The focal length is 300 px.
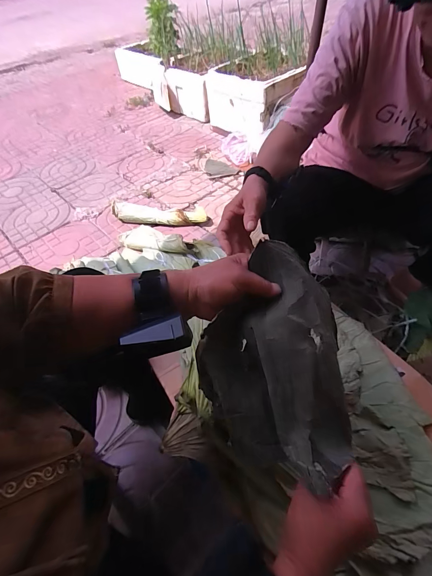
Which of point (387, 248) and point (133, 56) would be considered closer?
point (387, 248)

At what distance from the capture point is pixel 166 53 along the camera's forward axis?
6.471 ft

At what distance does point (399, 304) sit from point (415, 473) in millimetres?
609

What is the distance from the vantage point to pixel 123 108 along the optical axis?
205.6 cm

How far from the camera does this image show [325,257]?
104.5 cm

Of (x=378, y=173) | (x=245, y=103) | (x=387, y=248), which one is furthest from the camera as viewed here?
(x=245, y=103)

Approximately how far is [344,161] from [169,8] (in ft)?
5.95

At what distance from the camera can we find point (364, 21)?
569mm

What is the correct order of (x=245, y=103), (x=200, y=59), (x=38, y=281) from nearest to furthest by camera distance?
(x=38, y=281), (x=245, y=103), (x=200, y=59)

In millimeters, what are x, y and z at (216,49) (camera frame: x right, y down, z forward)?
(4, -1365, 1736)

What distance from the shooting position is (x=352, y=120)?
0.70 m

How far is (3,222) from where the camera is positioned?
1.37 metres

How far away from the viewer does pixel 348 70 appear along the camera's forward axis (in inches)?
23.10

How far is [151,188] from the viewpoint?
1.46 m

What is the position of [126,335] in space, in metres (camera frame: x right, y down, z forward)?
(-0.089, 0.048, 0.304)

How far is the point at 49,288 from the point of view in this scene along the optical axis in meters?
0.30

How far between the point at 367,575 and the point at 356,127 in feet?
2.63

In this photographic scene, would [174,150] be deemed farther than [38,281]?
Yes

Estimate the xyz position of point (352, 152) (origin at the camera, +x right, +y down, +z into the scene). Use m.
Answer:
(0.337, -0.335, 0.751)

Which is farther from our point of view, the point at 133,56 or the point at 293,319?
the point at 133,56

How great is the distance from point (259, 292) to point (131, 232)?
1.03m

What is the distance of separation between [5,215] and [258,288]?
152.9 centimetres

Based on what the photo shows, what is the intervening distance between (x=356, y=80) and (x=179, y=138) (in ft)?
4.31
